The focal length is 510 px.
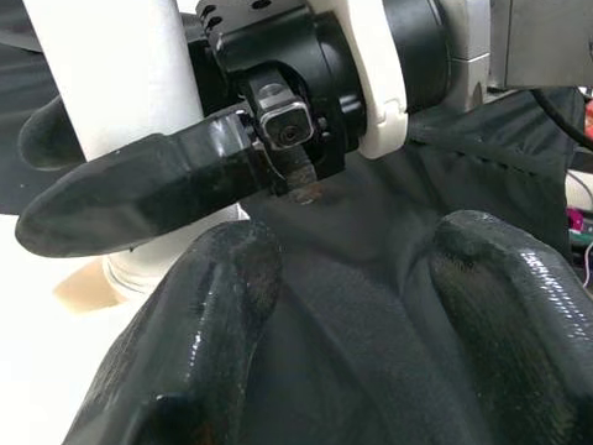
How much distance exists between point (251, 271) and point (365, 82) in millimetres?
67

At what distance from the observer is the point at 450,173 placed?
25.5cm

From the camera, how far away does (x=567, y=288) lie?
65mm

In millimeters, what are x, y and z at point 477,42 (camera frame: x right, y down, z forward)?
(52, -52, 142)

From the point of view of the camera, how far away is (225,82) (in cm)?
13.3

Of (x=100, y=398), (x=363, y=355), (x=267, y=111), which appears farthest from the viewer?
(x=363, y=355)

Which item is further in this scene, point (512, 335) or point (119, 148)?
point (119, 148)

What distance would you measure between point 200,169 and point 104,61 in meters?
0.033

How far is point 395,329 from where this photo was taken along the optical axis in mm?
193

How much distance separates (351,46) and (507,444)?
0.316 feet

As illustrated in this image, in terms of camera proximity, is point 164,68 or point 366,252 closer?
point 164,68

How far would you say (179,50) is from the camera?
121mm

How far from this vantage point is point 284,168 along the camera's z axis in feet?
0.415

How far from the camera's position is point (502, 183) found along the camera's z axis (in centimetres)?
24.7

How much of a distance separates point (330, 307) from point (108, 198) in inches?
4.35

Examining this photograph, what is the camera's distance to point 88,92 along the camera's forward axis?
12.0 centimetres

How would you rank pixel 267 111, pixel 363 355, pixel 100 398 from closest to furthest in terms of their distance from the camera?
pixel 100 398
pixel 267 111
pixel 363 355

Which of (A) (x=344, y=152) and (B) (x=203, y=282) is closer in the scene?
(B) (x=203, y=282)

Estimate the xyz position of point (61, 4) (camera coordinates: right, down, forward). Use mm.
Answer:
(-51, -48, 110)

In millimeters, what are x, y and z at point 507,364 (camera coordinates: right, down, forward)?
(29, 19, 68)

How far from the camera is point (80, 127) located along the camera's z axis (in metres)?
0.127
